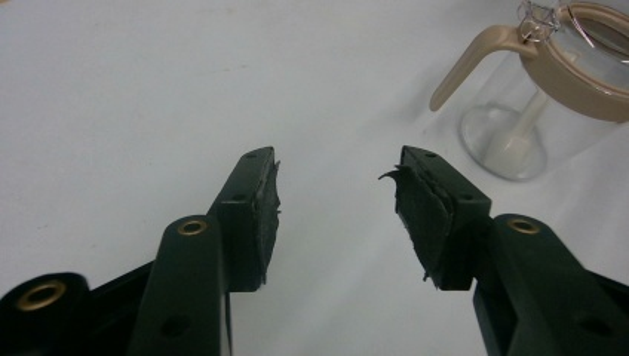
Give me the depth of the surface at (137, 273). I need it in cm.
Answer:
approximately 7.0 centimetres
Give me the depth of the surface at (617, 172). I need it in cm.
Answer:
approximately 26.3 centimetres
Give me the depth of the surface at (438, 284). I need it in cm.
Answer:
approximately 8.3 centimetres
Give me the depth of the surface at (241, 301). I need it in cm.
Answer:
approximately 18.0 centimetres
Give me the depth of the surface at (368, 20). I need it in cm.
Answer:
approximately 31.5 centimetres
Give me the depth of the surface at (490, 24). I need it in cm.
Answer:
approximately 33.9 centimetres
